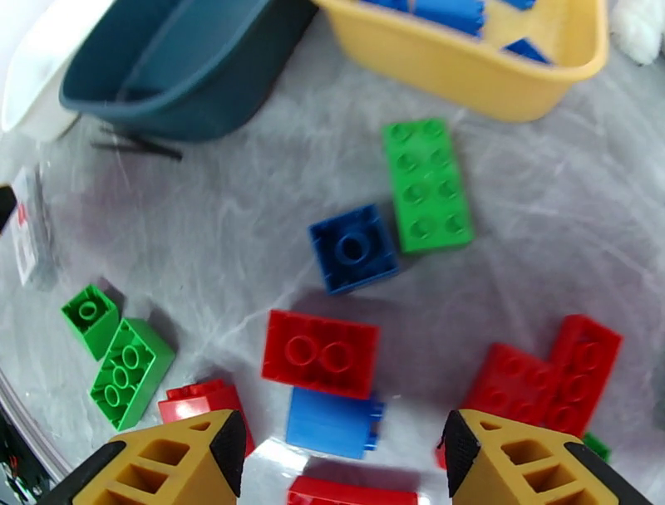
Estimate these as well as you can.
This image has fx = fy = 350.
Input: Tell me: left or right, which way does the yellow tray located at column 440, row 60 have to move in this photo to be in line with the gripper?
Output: Left
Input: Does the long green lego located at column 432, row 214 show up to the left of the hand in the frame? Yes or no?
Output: No
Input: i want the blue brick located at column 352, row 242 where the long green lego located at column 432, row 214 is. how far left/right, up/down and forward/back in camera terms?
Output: Right 0.035 meters, up 0.012 meters, back 0.005 meters
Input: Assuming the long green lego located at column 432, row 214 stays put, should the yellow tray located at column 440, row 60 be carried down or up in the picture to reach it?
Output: Down
